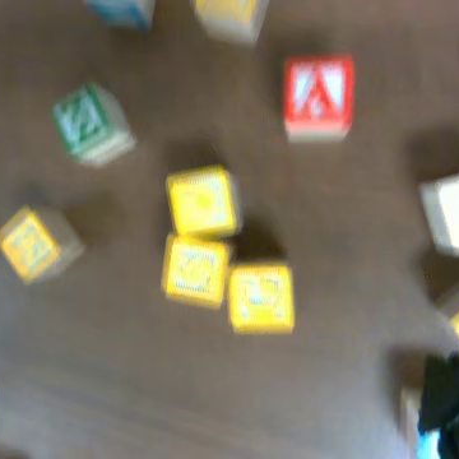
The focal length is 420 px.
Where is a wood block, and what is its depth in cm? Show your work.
Position in the image: (260, 286)
Opposite edges: (230, 298), (292, 298)
Size in pixels = 292 - 230 = 62 px
Real size ≈ 3.1 cm
Depth = focal length × real size / size in pixels = 420 × 3.1 / 62 = 21.0 cm
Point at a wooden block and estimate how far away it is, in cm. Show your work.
Position in the image: (37, 240)
Opposite edges: (10, 261), (68, 223)
Size in pixels = √((68 - 10)² + (261 - 223)²) = 69 px
Real size ≈ 4.1 cm
Depth = focal length × real size / size in pixels = 420 × 4.1 / 69 = 25.0 cm
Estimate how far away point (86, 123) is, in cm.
22.7
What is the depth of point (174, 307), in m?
0.25
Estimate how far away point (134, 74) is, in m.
0.25
